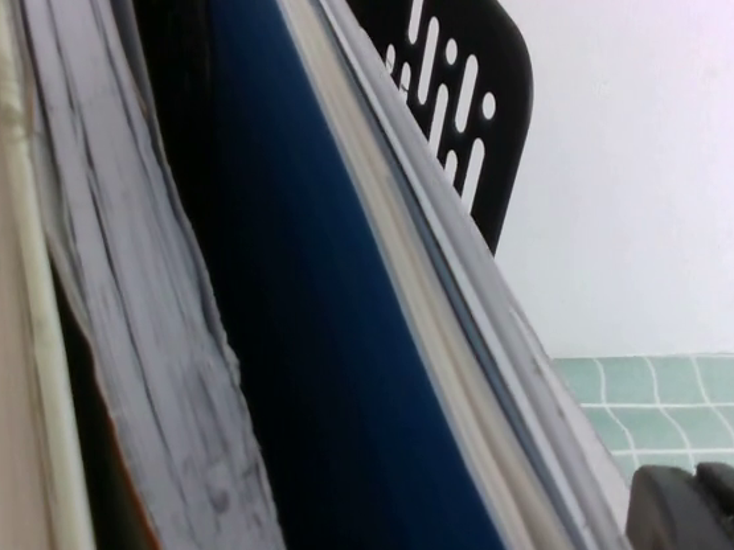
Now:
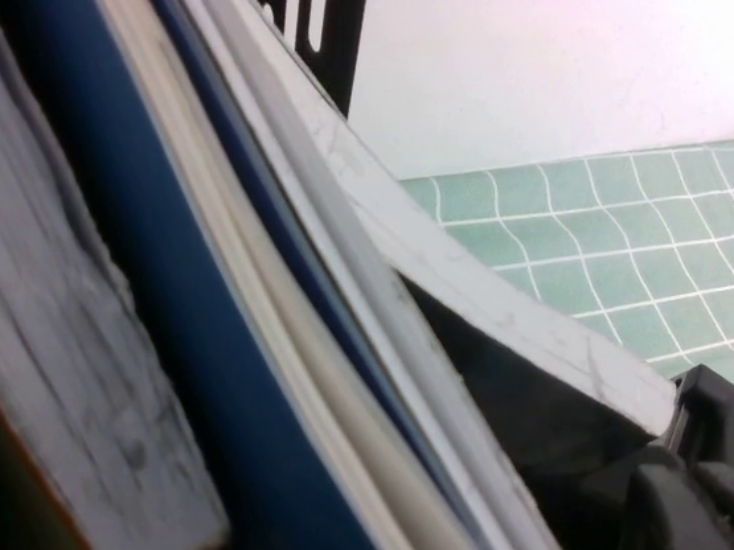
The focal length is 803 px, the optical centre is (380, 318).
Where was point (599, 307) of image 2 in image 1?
hidden
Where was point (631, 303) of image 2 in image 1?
out of view
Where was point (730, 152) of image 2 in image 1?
out of view
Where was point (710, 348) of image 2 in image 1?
out of view
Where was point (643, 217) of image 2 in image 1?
out of view
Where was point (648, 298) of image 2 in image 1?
out of view
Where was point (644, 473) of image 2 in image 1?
on the gripper
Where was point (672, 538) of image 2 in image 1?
on the gripper
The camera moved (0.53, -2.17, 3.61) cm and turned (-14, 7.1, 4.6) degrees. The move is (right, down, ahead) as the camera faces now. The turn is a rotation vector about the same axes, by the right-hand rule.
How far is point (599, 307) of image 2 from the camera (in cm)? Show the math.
In image 1: hidden, so can't triangulate
Estimated depth ~ 50.8 cm
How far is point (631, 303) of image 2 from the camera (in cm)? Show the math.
In image 1: out of view, so can't triangulate
Estimated depth ~ 52.2 cm
